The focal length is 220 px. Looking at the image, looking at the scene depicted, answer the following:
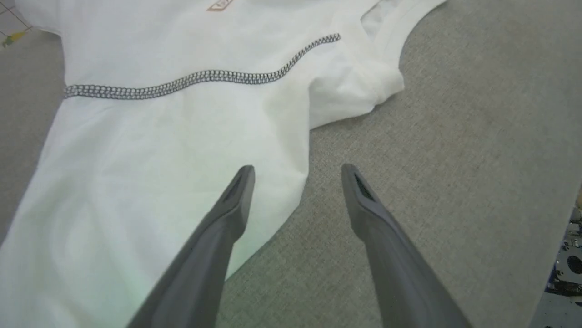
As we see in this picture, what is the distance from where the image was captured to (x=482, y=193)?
0.123 m

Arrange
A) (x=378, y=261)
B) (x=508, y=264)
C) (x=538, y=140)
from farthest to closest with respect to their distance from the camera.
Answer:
(x=538, y=140) → (x=508, y=264) → (x=378, y=261)

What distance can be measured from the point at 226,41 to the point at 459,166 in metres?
0.167

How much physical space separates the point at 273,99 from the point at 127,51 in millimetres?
102

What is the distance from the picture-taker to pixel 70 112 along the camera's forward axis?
0.126 metres

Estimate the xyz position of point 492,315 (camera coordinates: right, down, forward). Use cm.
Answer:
(10.0, 7.8, 10.2)

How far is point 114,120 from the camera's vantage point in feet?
0.420

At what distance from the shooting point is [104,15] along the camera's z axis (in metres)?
0.148

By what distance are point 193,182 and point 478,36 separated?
23.3cm

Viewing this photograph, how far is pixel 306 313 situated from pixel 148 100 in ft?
0.480

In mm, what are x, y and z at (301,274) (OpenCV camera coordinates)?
(6, 55, 103)

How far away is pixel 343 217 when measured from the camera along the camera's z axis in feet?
0.371

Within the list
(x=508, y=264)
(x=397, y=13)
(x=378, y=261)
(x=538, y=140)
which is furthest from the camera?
(x=397, y=13)

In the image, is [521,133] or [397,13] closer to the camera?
[521,133]

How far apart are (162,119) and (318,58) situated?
10.2 centimetres

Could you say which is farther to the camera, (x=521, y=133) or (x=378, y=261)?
(x=521, y=133)

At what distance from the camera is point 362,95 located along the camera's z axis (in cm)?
13.0

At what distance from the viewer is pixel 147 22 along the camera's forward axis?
0.149m

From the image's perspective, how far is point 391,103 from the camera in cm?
14.0

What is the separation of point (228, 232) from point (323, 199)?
0.056 m

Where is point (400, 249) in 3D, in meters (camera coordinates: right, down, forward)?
(0.032, 0.027, 0.064)

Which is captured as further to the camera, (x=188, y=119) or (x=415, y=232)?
(x=188, y=119)

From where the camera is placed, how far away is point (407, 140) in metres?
0.131
